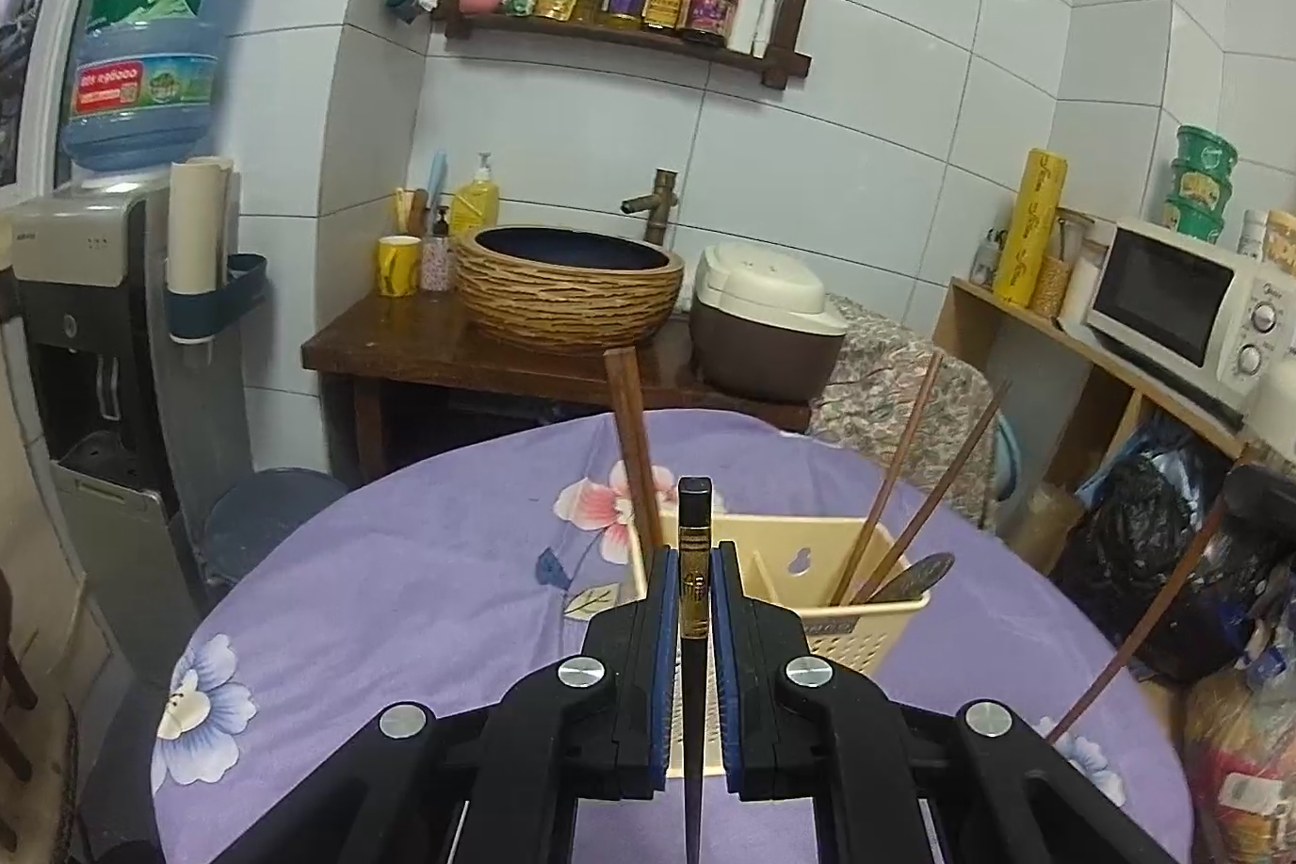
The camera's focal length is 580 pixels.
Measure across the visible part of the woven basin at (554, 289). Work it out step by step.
Actual size: about 34.1 cm
Opposite edges: (456, 275), (673, 306)
Size in pixels = sqrt((673 - 456)^2 + (306 - 275)^2) = 219 px
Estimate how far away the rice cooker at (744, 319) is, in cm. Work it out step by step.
Actual size: about 22.4 cm
Opposite edges: (690, 309), (843, 339)
Size in pixels = sqrt((843 - 690)^2 + (339 - 309)^2) = 156 px
Distance = focal length * actual size / size in pixels = 580 * 22.4 / 156 = 83.3 cm
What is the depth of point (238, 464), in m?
0.784
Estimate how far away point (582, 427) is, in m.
0.619
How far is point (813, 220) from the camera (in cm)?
121.2
